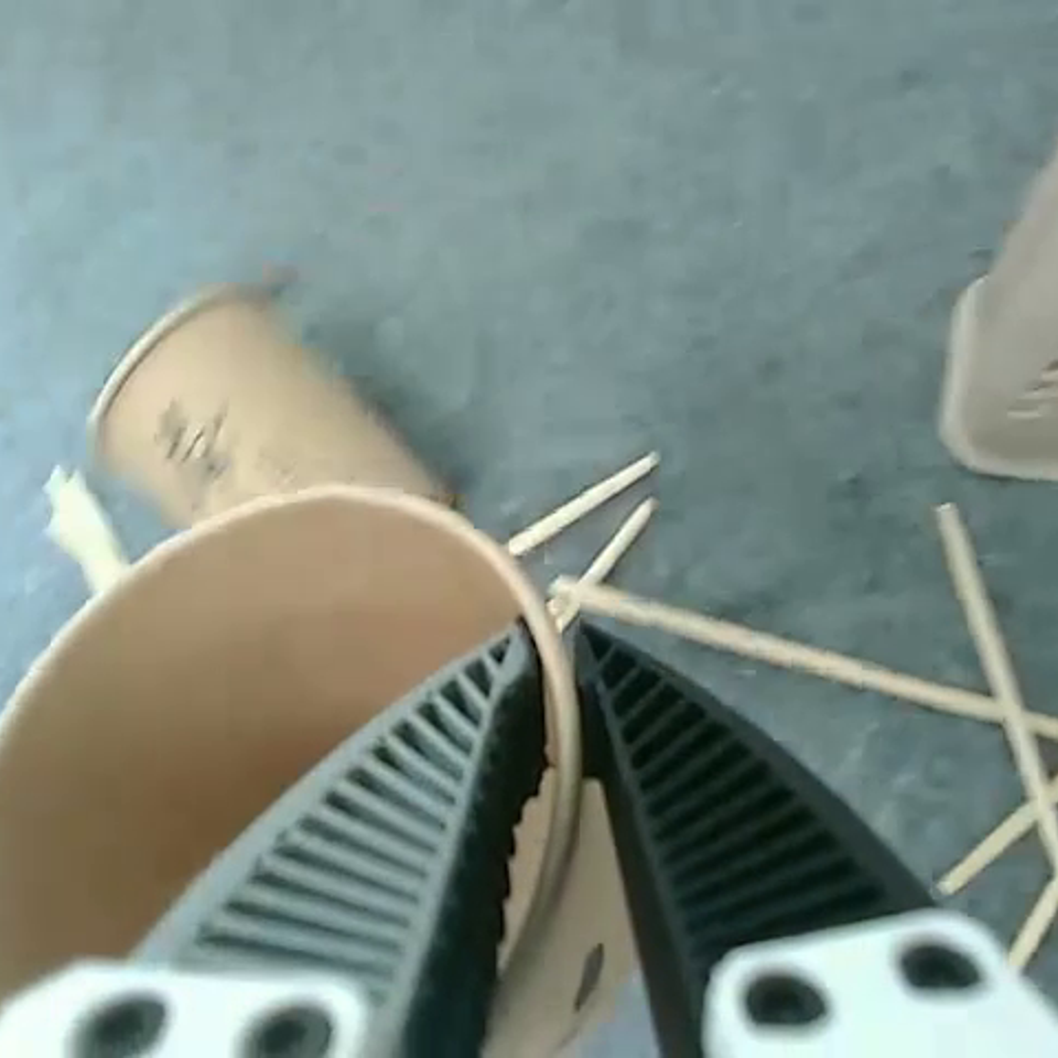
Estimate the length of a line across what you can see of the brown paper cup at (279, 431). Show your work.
Real size ~ 6.1 cm
Edges: (178, 523), (337, 380)
Apparent size = sqrt((337 - 178)**2 + (523 - 380)**2) = 214 px
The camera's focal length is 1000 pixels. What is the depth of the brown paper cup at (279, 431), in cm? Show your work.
Distance from the camera = focal length * real size / apparent size = 1000 * 6.1 / 214 = 28.5 cm
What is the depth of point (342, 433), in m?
0.29
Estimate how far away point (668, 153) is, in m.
0.35
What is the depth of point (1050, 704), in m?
0.30
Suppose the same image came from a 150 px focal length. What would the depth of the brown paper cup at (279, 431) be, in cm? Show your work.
Distance from the camera = focal length * real size / apparent size = 150 * 6.1 / 214 = 4.3 cm
